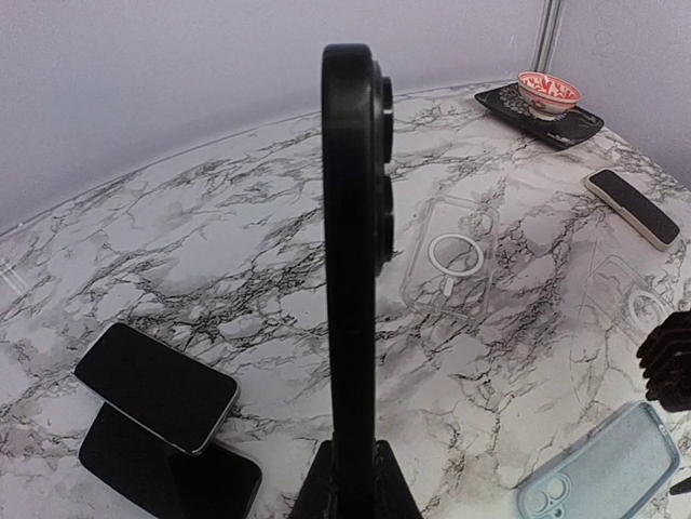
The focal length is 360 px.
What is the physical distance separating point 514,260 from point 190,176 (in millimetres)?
410

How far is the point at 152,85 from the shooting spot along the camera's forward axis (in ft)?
1.405

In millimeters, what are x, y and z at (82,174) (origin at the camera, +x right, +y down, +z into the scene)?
(-424, -145, 453)

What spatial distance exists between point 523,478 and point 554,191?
350 mm

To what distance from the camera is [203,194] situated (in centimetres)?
42.1

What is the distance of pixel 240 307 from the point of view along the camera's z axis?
0.313 meters

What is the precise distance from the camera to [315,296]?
32.0 centimetres

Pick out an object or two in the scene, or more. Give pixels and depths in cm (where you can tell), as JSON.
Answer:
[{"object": "clear case", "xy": [451, 254]}, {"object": "black phone", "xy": [351, 249], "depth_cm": 5.8}]

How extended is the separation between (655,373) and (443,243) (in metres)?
0.264

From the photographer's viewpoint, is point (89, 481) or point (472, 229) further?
point (472, 229)

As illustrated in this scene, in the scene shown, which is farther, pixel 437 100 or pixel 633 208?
pixel 437 100

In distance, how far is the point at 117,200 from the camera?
42.4cm

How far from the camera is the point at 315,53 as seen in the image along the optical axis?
1.676 feet

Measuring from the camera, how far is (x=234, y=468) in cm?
21.9

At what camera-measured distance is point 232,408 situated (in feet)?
0.831

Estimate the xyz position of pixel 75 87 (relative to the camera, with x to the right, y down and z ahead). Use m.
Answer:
(-0.387, -0.251, 0.365)

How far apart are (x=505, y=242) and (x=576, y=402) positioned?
7.02 inches
